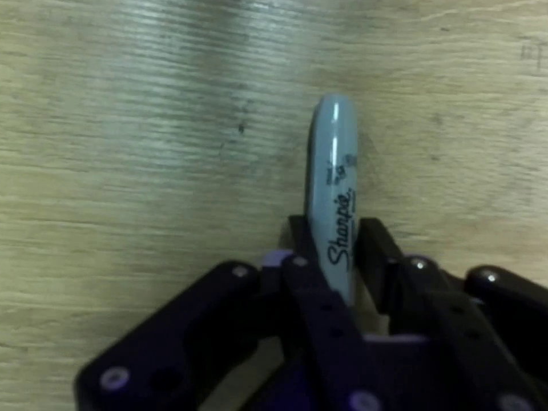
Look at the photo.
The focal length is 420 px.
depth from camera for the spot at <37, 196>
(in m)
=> It's about 0.177 m away.
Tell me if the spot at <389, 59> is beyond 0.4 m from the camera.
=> nope
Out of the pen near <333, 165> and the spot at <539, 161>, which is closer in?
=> The pen near <333, 165> is closest.
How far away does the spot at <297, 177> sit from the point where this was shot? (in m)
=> Looks like 0.191 m.
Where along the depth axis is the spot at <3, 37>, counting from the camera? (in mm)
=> The depth is 178 mm.
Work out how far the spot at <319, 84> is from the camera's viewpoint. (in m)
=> Depth: 0.194 m.
